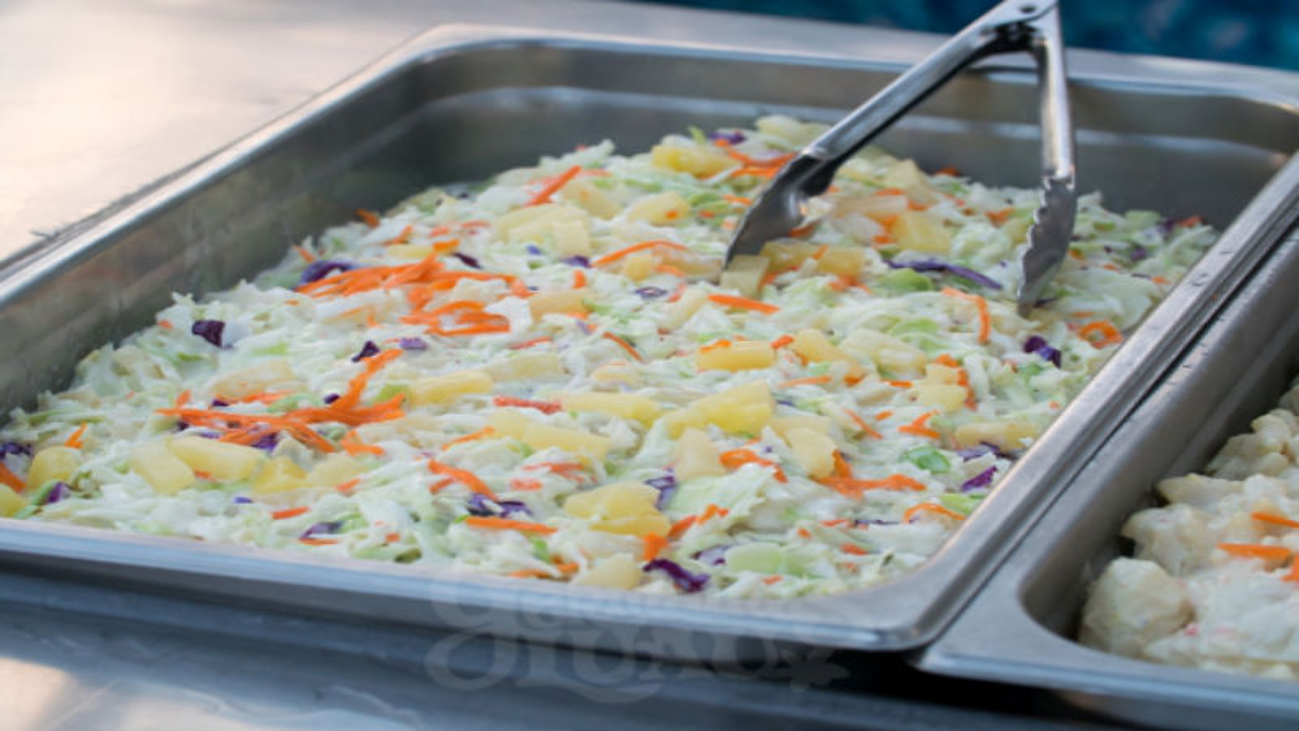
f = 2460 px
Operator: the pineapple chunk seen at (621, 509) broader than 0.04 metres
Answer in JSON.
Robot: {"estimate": false}
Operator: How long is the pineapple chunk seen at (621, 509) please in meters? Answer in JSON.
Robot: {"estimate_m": 0.035}
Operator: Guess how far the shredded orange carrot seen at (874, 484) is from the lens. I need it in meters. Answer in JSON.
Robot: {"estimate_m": 0.864}
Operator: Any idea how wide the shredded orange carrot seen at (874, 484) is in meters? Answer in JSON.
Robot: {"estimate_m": 0.003}
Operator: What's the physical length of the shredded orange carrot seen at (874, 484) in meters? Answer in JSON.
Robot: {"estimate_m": 0.034}
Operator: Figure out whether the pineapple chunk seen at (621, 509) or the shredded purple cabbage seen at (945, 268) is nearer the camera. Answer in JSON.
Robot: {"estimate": "pineapple chunk"}
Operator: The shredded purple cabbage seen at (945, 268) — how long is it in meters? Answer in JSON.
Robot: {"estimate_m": 0.051}
